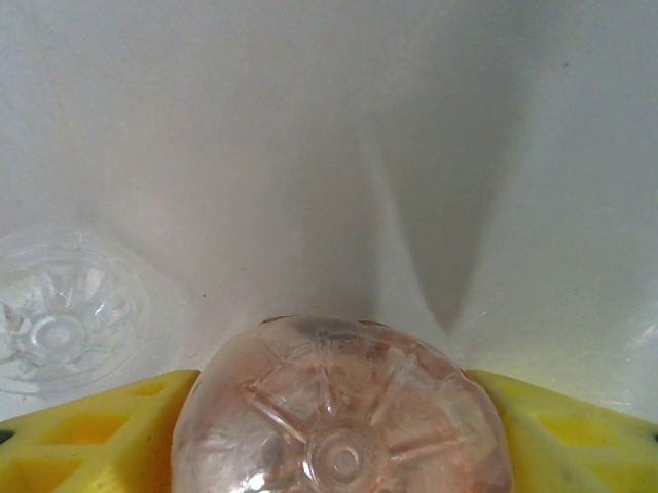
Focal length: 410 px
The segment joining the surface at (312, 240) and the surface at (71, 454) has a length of 5.8 cm.
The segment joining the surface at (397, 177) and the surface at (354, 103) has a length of 1.6 cm.
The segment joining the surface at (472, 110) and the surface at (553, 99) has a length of 1.2 cm.
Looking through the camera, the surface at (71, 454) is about 5.8 cm away.
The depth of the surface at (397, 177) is 7.7 cm.
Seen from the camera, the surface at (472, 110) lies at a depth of 6.6 cm.
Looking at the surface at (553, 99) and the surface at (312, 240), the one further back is the surface at (312, 240).
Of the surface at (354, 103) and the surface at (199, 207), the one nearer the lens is the surface at (354, 103).
